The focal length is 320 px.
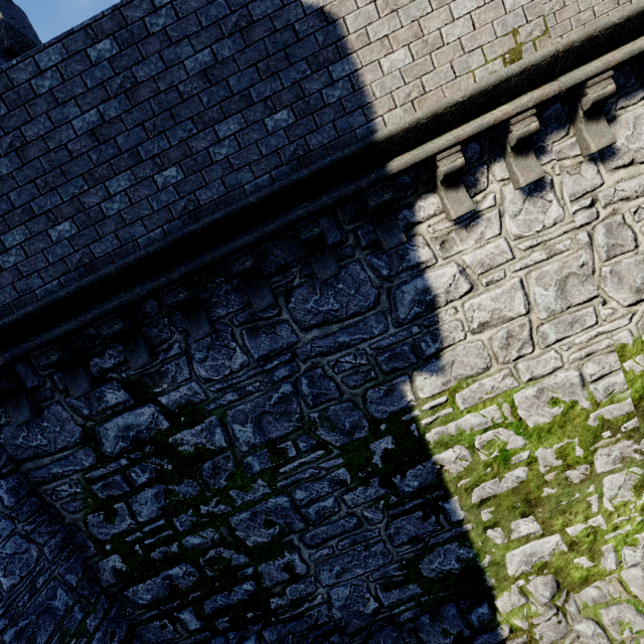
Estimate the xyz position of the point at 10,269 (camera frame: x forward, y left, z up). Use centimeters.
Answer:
(408, 395, 67)

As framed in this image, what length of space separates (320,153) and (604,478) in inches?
266

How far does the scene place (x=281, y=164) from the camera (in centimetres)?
393

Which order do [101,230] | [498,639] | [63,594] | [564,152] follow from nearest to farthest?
[101,230]
[564,152]
[63,594]
[498,639]

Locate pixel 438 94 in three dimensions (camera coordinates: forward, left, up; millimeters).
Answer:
(3824, -1380, 2707)

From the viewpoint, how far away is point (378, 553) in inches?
217

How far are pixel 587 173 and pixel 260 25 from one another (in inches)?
184

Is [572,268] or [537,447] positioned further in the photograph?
[537,447]

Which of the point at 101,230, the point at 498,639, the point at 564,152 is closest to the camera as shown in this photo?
the point at 101,230

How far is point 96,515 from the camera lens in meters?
5.27

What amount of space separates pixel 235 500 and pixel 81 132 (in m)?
5.57

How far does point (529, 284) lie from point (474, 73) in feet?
9.34

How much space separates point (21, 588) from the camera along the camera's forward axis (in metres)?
4.48

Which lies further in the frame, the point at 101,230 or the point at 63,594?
the point at 63,594

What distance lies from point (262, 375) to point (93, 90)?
410 centimetres

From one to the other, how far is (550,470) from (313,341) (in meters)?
4.46

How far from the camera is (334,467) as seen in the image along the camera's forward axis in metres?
5.20

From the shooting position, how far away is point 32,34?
9312 mm

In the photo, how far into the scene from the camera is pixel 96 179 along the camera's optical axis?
154 inches

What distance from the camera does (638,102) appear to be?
171 inches

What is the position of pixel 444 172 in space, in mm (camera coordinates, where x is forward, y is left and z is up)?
(4109, -1560, 1907)

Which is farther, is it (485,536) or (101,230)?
(485,536)

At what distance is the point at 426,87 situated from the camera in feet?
12.5
